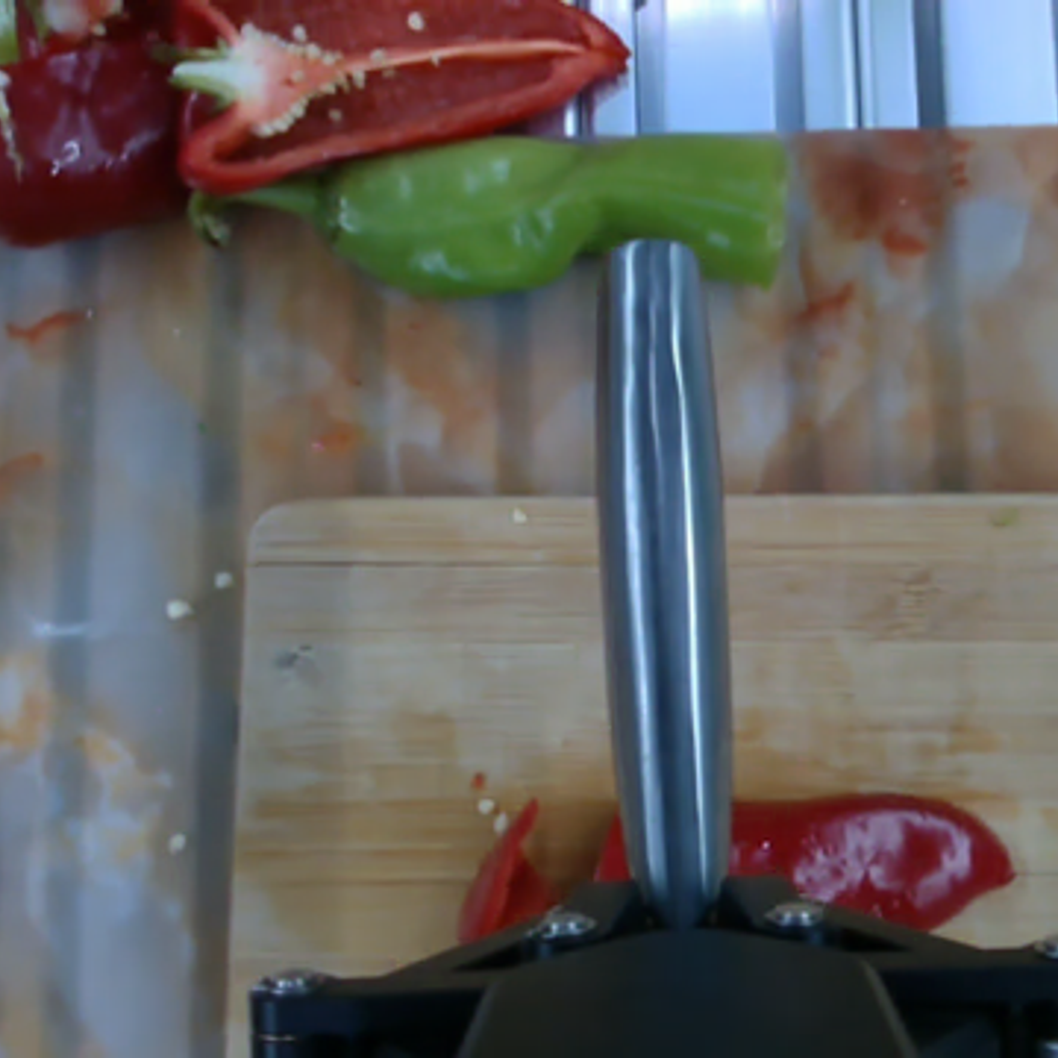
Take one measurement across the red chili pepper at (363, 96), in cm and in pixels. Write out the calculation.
Real size: about 9.7 cm
Edges: (210, 96), (571, 96)
Size in pixels = 571 - 210 = 361 px
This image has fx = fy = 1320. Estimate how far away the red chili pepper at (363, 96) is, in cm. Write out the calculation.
Distance = focal length * real size / size in pixels = 1320 * 9.7 / 361 = 35.5 cm
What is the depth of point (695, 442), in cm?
15.7
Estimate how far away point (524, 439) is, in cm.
36.8
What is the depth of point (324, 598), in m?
0.346
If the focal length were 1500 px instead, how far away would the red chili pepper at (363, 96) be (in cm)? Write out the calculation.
Distance = focal length * real size / size in pixels = 1500 * 9.7 / 361 = 40.3 cm
